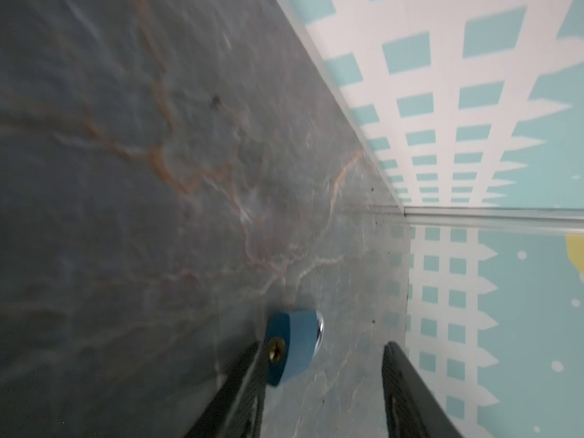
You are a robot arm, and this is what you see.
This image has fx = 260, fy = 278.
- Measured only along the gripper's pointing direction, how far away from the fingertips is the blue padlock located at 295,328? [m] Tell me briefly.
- The blue padlock located at 295,328: 0.013 metres.
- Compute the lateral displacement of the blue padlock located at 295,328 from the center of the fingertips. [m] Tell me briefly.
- Close to 0.010 metres left.
